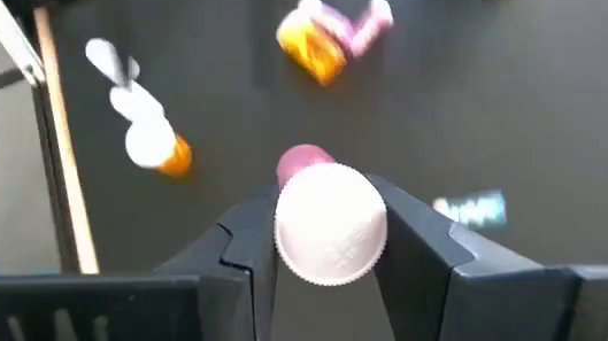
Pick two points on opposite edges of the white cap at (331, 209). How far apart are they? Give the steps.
Real size ≈ 3.0 cm
Edges: (331, 163), (331, 285)
Size in the image = 285 − 163 = 122 px
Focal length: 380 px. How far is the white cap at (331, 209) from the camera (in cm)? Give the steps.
Distance from the camera = focal length × real size ÷ size in the image = 380 × 3.0 ÷ 122 = 9.3 cm
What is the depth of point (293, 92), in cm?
43.7
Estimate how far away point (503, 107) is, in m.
0.406
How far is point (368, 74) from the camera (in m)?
0.435
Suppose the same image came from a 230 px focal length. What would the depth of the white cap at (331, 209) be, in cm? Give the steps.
Distance from the camera = focal length × real size ÷ size in the image = 230 × 3.0 ÷ 122 = 5.7 cm
